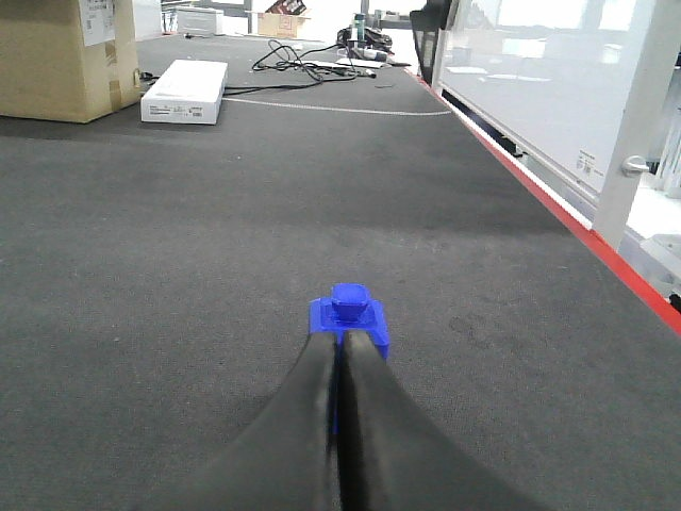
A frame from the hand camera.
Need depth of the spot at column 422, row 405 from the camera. I'd estimate 0.376 meters.
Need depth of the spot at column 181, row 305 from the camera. I'd estimate 0.446 meters.
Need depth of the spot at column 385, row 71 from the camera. I'd estimate 2.001 meters.
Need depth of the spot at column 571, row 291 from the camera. I'd estimate 0.523 meters.
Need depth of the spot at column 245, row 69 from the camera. I'd estimate 1.824 meters.
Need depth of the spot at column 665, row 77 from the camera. I'd estimate 0.597 meters.
